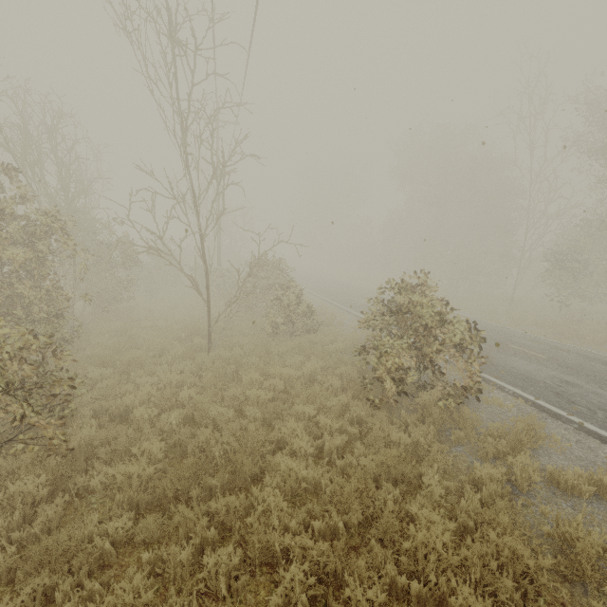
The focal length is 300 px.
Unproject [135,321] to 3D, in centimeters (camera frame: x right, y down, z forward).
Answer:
(-770, 80, 1388)

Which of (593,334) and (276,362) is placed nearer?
(276,362)

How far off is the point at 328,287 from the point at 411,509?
24290 millimetres

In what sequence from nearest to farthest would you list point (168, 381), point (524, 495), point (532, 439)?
point (524, 495)
point (532, 439)
point (168, 381)

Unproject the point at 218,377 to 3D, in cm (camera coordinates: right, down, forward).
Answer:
(-234, 206, 838)

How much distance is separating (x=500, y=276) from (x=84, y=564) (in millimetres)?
33487

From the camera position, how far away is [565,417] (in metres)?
7.32

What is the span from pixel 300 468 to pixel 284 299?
23.7ft

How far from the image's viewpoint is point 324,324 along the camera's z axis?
15.0 metres

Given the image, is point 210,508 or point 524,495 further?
point 524,495

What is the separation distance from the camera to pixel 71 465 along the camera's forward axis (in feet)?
15.4

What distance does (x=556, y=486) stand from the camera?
522 centimetres

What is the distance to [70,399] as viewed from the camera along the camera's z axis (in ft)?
19.1

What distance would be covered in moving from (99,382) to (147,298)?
1297 cm

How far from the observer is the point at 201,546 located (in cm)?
392

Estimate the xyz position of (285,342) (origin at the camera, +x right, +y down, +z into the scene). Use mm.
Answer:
(-724, 1540, 11875)

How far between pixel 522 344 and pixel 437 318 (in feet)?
27.2

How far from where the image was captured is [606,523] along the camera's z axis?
456cm

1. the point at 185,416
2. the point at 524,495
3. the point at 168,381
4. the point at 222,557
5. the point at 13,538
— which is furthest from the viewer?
the point at 168,381

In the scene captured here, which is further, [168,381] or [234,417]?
[168,381]

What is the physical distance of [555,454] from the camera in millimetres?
6105
